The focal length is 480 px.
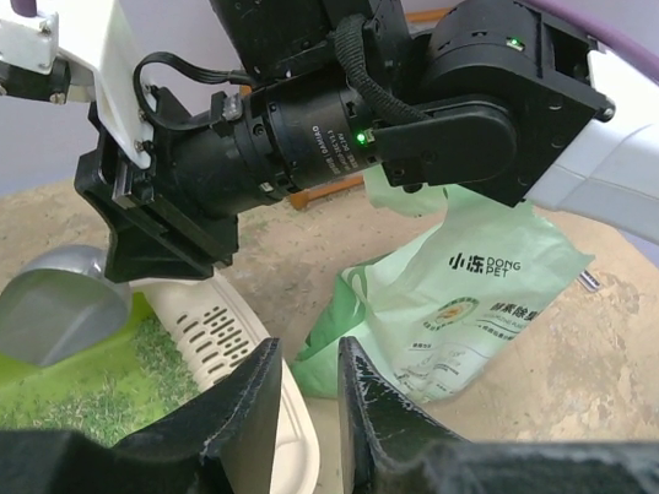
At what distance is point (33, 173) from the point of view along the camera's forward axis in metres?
0.622

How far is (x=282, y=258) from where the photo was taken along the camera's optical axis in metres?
0.622

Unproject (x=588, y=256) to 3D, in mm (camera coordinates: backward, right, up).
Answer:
(-413, 227, -9)

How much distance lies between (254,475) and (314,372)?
401 mm

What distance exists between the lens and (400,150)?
0.658 ft

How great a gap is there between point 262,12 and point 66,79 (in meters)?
0.082

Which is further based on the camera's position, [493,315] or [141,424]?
[141,424]

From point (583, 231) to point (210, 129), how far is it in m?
0.688

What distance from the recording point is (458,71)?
0.183 metres

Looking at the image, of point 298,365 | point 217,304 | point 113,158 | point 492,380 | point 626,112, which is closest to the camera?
point 626,112

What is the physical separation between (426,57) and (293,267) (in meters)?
0.426

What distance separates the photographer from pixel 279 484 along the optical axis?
37.2 centimetres

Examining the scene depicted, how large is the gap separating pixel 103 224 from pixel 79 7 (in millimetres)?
455

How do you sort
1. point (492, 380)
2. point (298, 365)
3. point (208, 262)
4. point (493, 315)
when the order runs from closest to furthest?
point (208, 262)
point (493, 315)
point (298, 365)
point (492, 380)

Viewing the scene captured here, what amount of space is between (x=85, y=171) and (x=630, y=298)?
0.721 m

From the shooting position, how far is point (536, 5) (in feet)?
0.714

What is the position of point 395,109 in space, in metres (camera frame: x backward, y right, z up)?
(-0.193, 0.027, 0.055)

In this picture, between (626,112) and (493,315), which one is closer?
(626,112)

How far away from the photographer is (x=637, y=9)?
67.8 cm

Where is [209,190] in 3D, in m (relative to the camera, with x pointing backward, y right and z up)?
(-0.244, -0.061, 0.028)

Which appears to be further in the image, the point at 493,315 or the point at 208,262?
the point at 493,315

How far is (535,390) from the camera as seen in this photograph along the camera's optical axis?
0.562 meters

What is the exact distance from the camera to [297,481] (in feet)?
1.223
